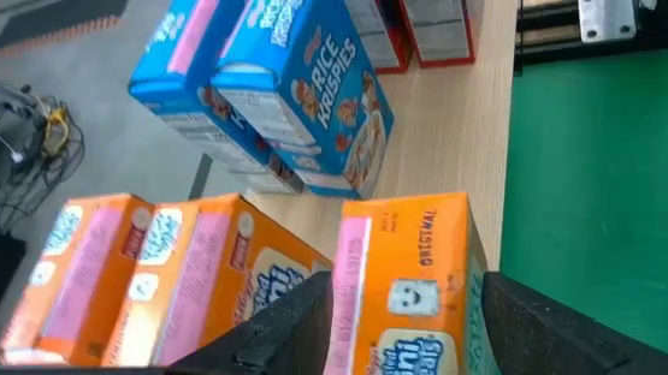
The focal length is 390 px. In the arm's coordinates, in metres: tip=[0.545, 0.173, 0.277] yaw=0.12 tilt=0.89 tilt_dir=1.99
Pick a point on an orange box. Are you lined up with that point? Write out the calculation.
Orange box: at (398, 325)
Spot straight below the gripper: (409, 288)
Offset right in the image ≈ -0.003 m
Offset up in the image ≈ -0.010 m
Image right, in the arm's axes = (cos(yaw), sin(yaw)) = (cos(0.12), sin(0.12)) = (0.993, 0.120)
Image up, in the arm's axes = (-sin(yaw), cos(yaw)) = (-0.120, 0.993)
Move = offset right × image right + offset up × image up = -0.003 × (0.993, 0.120) + (-0.010) × (-0.120, 0.993) = (-0.002, -0.010) m
New position = tip + move = (0.545, 0.173) + (-0.002, -0.010) = (0.543, 0.163) m
Distance to move = √((-0.002)² + (-0.010)²) = 0.010 m
Lined up (within 0.02 m)? 0.010 < 0.02, so yes
